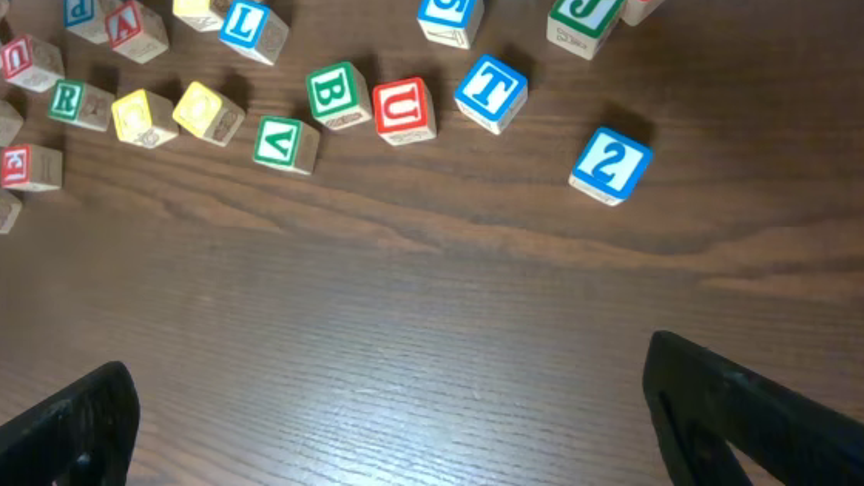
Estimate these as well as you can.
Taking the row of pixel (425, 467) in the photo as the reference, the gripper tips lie above it.
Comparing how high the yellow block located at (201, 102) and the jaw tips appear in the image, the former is higher.
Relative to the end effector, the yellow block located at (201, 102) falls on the left.
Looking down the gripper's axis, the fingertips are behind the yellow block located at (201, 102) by 258 mm.
